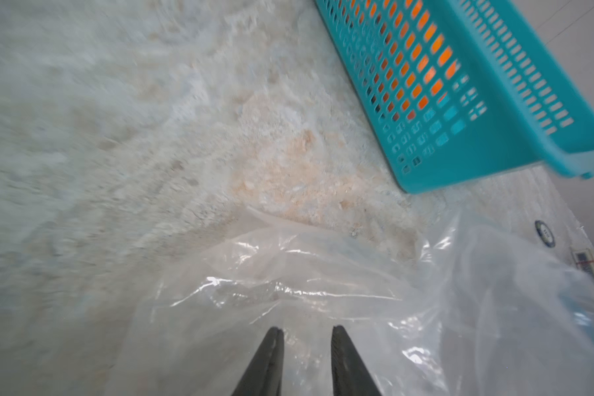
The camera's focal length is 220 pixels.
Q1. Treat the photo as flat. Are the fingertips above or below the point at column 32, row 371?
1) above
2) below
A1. 1)

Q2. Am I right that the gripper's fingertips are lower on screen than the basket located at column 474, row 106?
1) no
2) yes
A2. 2)

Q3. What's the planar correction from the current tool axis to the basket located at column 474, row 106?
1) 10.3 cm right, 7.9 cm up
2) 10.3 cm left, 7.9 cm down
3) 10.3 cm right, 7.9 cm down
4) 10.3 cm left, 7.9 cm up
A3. 1)

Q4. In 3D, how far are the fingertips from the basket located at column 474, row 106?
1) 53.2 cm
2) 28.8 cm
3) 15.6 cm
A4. 3)

